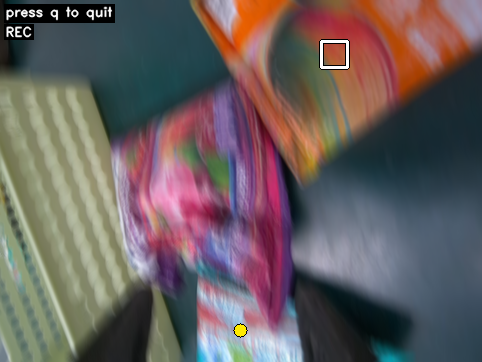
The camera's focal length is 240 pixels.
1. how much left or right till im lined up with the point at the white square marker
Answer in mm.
48 to the right
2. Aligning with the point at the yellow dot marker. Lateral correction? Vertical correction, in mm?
13 to the right, then 82 down
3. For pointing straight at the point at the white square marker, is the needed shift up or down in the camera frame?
up
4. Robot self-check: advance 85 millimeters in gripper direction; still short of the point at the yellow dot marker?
no
